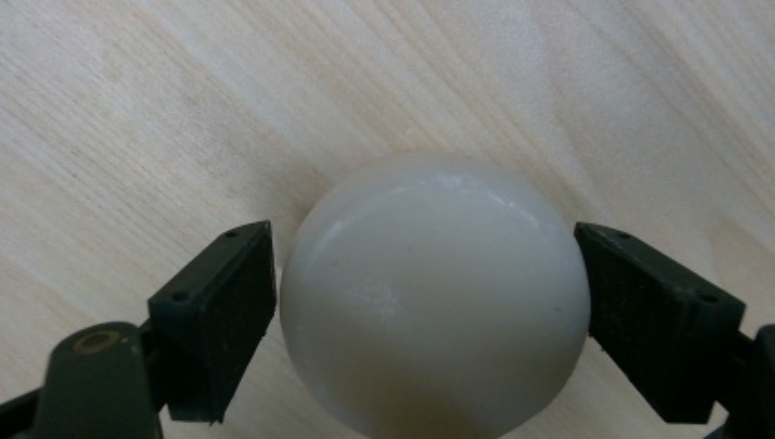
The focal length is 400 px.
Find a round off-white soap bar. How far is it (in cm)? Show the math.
Location: (434, 291)
Edges: (280, 296), (587, 296)
Apparent size = 587 − 280 = 307 px
Actual size ≈ 6.2 cm
Distance from the camera = focal length × actual size / apparent size = 400 × 6.2 / 307 = 8.1 cm
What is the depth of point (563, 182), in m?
0.109
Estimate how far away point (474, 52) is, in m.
0.099
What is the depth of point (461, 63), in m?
0.100
